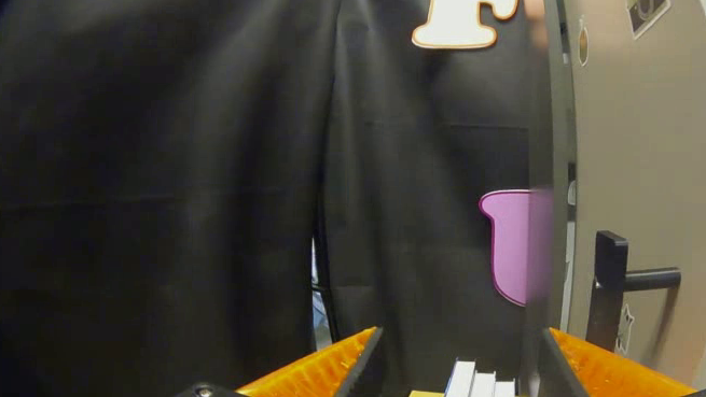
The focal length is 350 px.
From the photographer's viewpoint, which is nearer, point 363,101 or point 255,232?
point 255,232

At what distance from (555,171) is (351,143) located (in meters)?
0.474

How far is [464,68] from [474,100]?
8.2cm

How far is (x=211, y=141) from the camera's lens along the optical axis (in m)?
0.450

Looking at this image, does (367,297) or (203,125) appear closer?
(203,125)

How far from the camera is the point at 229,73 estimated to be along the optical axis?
0.459m

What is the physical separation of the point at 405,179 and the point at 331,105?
235 mm

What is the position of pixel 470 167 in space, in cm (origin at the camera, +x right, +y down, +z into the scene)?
(23.1, -7.1, 65.0)

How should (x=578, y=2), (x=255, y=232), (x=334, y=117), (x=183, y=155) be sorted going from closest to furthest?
(x=578, y=2), (x=183, y=155), (x=255, y=232), (x=334, y=117)

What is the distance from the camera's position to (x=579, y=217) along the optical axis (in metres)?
0.265

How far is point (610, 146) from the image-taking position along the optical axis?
18.2 centimetres

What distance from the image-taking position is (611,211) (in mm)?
183

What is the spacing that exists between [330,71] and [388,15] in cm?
20.4

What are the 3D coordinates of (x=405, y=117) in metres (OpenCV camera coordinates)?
(0.104, -0.190, 0.688)

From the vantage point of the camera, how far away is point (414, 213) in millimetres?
708

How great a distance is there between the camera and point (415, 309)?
0.735 m

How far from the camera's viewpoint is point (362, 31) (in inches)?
27.49

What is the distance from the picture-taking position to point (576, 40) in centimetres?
24.0

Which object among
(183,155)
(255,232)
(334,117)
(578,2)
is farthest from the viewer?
(334,117)

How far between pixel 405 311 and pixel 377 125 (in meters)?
0.471

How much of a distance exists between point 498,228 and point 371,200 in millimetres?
272

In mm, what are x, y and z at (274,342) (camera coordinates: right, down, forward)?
(-160, 287, 565)
